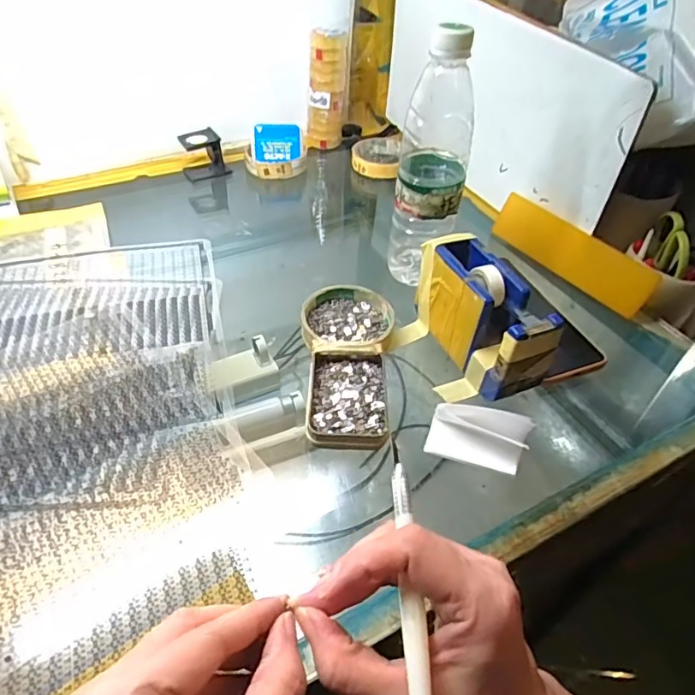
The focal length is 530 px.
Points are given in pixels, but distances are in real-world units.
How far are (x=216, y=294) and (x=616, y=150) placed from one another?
15.73 inches

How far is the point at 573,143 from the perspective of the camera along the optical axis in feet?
1.753

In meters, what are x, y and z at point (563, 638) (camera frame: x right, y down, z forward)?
(0.431, 0.582, 1.048)

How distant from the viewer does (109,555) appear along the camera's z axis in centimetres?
31.7

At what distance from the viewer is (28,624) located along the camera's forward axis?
288mm

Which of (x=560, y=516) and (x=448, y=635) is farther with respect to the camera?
(x=560, y=516)

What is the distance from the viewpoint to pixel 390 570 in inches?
8.25

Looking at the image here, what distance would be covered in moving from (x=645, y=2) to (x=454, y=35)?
10.11 inches

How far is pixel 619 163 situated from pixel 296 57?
45.5 centimetres

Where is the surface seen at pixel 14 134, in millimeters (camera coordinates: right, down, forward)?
(-392, -250, 617)

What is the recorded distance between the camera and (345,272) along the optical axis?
3.139ft

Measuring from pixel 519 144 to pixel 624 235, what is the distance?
15.7cm

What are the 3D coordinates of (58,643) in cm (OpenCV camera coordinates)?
(-15.5, 15.9, 28.0)

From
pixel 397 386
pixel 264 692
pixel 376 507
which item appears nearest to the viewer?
pixel 264 692

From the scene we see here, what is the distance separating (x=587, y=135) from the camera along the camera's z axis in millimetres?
516

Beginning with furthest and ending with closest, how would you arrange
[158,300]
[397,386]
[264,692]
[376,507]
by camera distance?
[397,386] → [376,507] → [158,300] → [264,692]

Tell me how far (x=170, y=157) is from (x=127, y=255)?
253 mm

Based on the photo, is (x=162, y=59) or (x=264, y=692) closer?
(x=264, y=692)

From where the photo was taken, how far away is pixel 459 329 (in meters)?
0.441

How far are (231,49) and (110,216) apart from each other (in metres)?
0.282

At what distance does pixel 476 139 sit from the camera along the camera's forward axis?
0.659 m

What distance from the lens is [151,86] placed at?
700 millimetres
